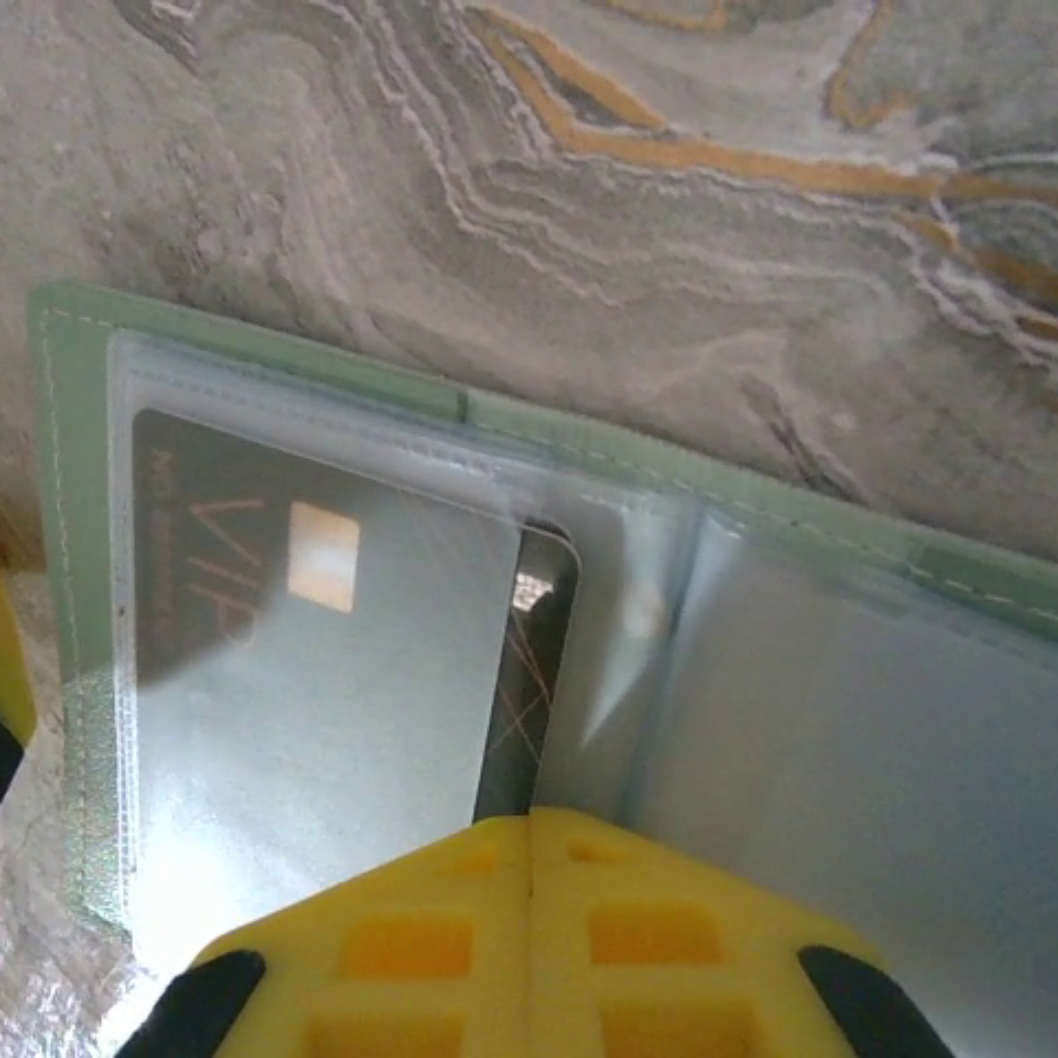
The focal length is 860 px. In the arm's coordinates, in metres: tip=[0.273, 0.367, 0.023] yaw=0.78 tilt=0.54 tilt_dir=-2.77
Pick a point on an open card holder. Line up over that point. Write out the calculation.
Open card holder: pixel (959, 728)
Going straight down, the gripper lands at: (550, 834)
Error right in the picture ≈ 0.040 m
Error up in the picture ≈ 0.021 m
Picture right, in the arm's axes = (cos(yaw), sin(yaw)) = (cos(0.78), sin(0.78)) = (0.711, 0.703)
Picture up, in the arm's axes = (-sin(yaw), cos(yaw)) = (-0.703, 0.711)
Move = error right × picture right + error up × picture up = 0.040 × (0.711, 0.703) + 0.021 × (-0.703, 0.711) = (0.014, 0.043) m
New position = tip + move = (0.273, 0.367) + (0.014, 0.043) = (0.287, 0.410) m
Distance to move = √(0.014² + 0.043²) = 0.045 m
Lined up before moving (within 0.02 m)? 0.045 ≥ 0.02, so no
